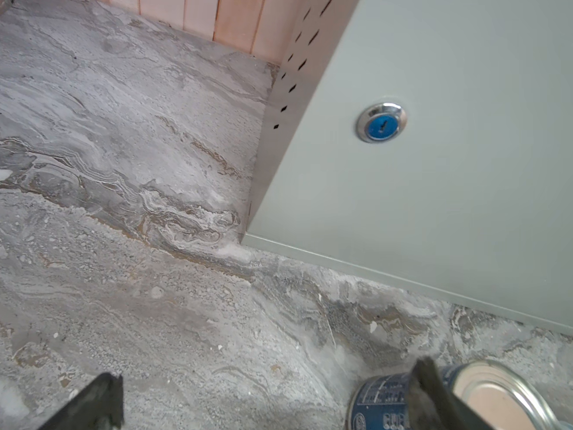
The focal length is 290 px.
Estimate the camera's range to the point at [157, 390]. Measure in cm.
approx. 21.3 centimetres
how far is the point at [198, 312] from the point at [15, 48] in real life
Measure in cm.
approx. 36.2 centimetres
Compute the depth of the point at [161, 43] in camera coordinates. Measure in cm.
approx. 40.7 centimetres
